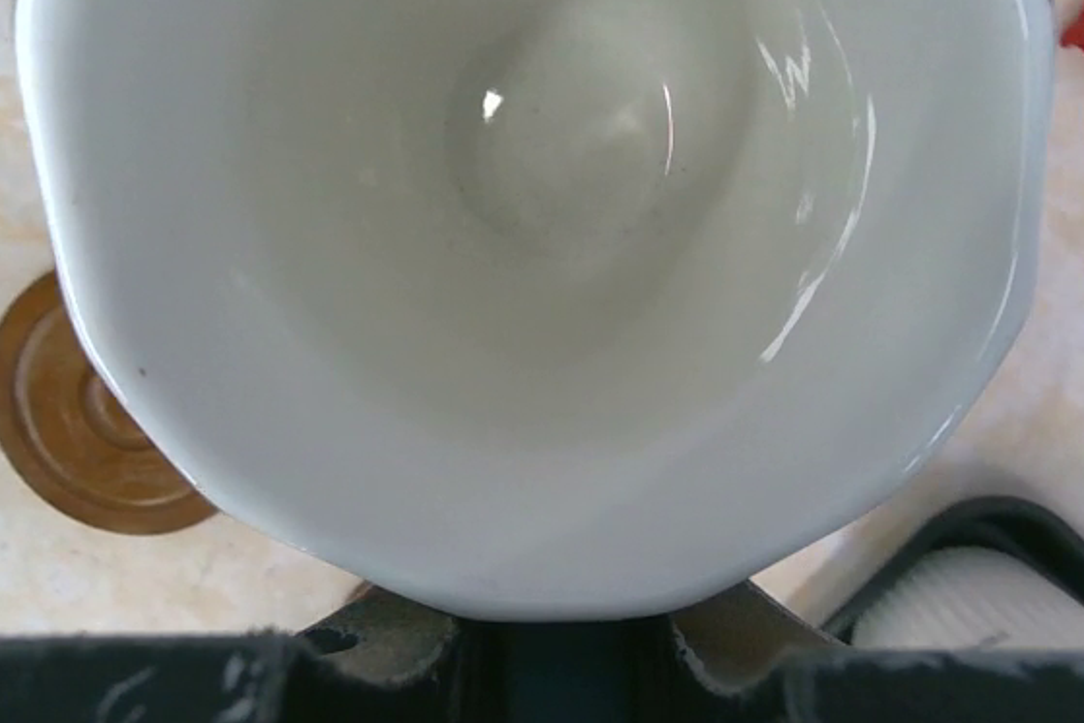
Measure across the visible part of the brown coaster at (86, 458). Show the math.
True span: about 9.7 cm
Edges: (0, 322), (146, 534)
Span in the image = sqrt((146 - 0)^2 + (534 - 322)^2) = 257 px
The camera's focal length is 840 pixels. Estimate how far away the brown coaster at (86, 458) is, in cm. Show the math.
Distance from the camera = focal length * true span / span in the image = 840 * 9.7 / 257 = 31.7 cm
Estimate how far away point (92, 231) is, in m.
0.069
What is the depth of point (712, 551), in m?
0.078
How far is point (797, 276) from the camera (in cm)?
8.3
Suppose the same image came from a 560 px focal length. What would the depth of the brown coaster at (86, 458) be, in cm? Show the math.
Distance from the camera = focal length * true span / span in the image = 560 * 9.7 / 257 = 21.1 cm
